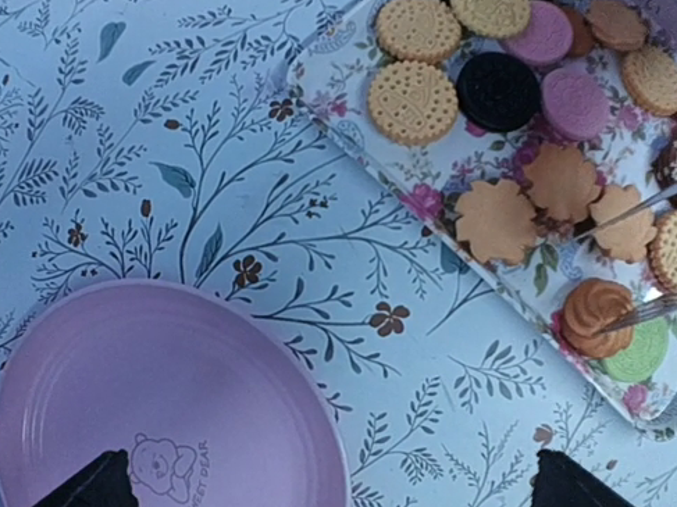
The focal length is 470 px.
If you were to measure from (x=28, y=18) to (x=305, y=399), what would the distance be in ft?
1.083

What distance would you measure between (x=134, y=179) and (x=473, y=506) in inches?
10.08

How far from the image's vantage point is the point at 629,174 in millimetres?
236

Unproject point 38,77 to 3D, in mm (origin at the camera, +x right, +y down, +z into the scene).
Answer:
(-204, -120, 263)

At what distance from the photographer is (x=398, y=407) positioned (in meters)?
0.227

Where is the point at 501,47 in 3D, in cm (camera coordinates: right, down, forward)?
(9.5, -11.9, 24.8)

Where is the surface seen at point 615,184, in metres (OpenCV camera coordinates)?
(0.156, -0.039, 0.235)

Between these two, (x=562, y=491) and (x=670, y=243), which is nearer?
(x=562, y=491)

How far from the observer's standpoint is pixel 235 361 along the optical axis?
22.5cm

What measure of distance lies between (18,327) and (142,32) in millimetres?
200

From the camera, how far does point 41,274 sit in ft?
0.797

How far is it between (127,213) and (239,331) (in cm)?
9.7

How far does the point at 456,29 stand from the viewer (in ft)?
0.783

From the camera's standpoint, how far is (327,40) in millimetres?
240

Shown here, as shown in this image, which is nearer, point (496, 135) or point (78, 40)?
point (496, 135)

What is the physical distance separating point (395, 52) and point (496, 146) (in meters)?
0.075

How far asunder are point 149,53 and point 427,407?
0.854 feet

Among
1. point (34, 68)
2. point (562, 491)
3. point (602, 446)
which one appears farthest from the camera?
point (34, 68)

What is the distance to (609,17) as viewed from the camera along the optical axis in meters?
0.235

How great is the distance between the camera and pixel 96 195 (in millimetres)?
248

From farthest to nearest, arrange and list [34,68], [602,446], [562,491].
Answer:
[34,68]
[602,446]
[562,491]

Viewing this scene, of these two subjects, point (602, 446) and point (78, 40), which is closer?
point (602, 446)

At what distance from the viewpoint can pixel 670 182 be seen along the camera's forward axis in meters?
0.222
